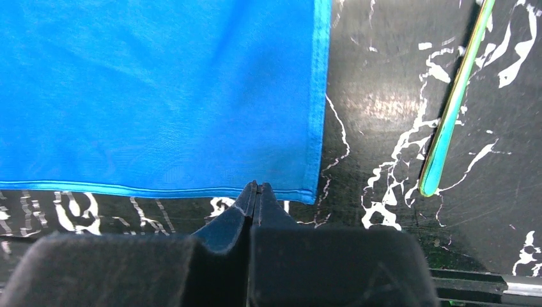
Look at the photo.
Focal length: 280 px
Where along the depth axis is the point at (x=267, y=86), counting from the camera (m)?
0.160 metres
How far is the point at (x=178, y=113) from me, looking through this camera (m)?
0.176 metres
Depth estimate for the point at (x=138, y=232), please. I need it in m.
0.224 metres
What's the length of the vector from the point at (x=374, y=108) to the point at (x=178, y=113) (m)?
0.119 metres
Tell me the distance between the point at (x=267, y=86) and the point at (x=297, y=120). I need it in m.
0.027 metres
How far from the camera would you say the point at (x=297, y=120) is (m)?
0.165 metres
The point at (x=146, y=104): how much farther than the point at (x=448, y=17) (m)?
0.044 metres
